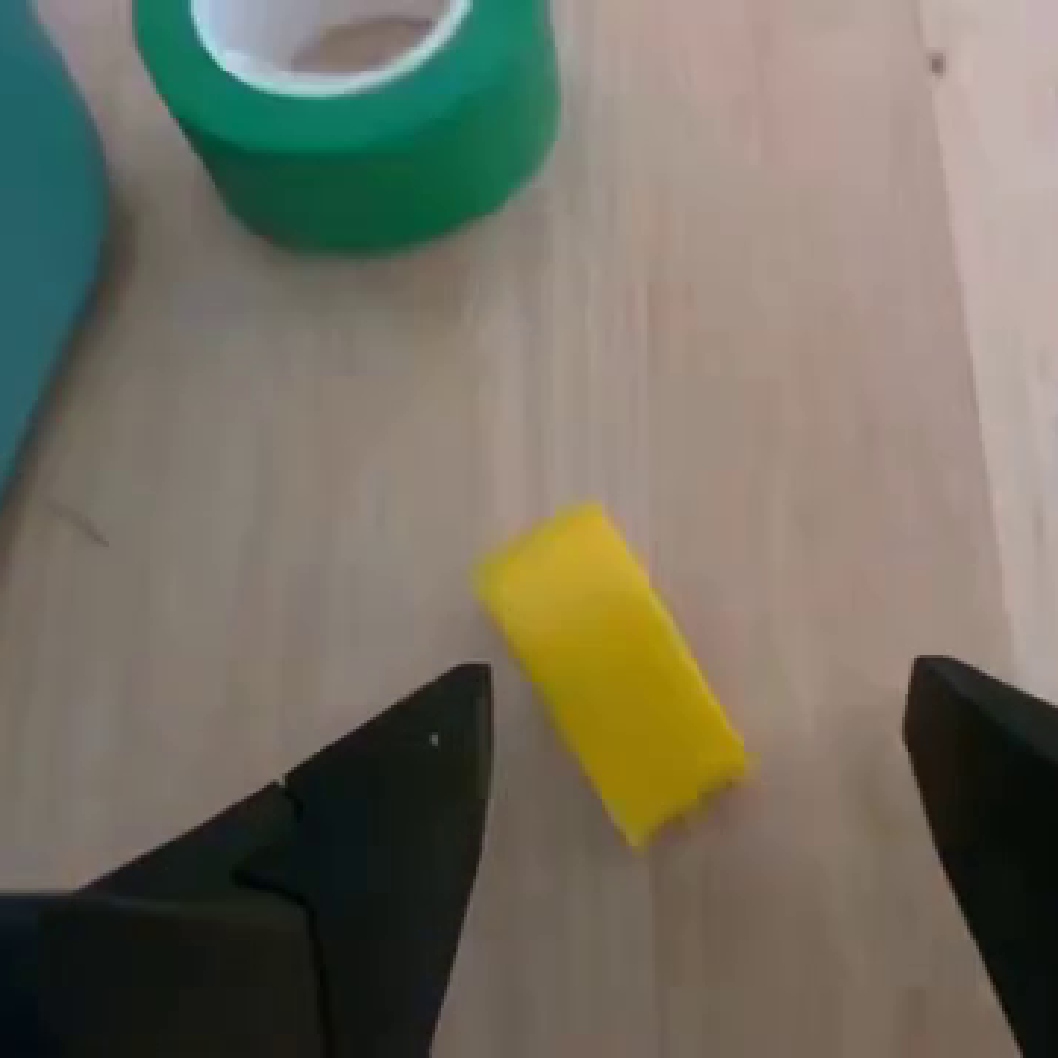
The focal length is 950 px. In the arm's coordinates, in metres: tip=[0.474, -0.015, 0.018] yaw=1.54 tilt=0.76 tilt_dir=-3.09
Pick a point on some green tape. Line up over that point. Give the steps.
Green tape: pixel (348, 107)
Going straight down, the gripper lands at: (698, 696)
Error right in the picture ≈ -0.047 m
Error up in the picture ≈ 0.082 m
Picture right, in the arm's axes = (cos(yaw), sin(yaw)) = (cos(1.54), sin(1.54)) = (0.031, 1.000)
Picture up, in the arm's axes = (-sin(yaw), cos(yaw)) = (-1.000, 0.031)
Move = error right × picture right + error up × picture up = -0.047 × (0.031, 1.000) + 0.082 × (-1.000, 0.031) = (-0.083, -0.044) m
New position = tip + move = (0.474, -0.015) + (-0.083, -0.044) = (0.391, -0.059) m
Length of the move = √((-0.083)² + (-0.044)²) = 0.094 m
Lined up before moving (within 0.02 m)? 0.094 ≥ 0.02, so no
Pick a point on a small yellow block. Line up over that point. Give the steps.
Small yellow block: pixel (603, 709)
Going straight down, the gripper lands at: (698, 696)
Error right in the picture ≈ -0.010 m
Error up in the picture ≈ -0.002 m
Picture right, in the arm's axes = (cos(yaw), sin(yaw)) = (cos(1.54), sin(1.54)) = (0.031, 1.000)
Picture up, in the arm's axes = (-sin(yaw), cos(yaw)) = (-1.000, 0.031)
Move = error right × picture right + error up × picture up = -0.010 × (0.031, 1.000) + (-0.002) × (-1.000, 0.031) = (0.002, -0.010) m
New position = tip + move = (0.474, -0.015) + (0.002, -0.010) = (0.476, -0.025) m
Length of the move = √(0.002² + (-0.010)²) = 0.010 m
Lined up before moving (within 0.02 m)? 0.010 < 0.02, so yes
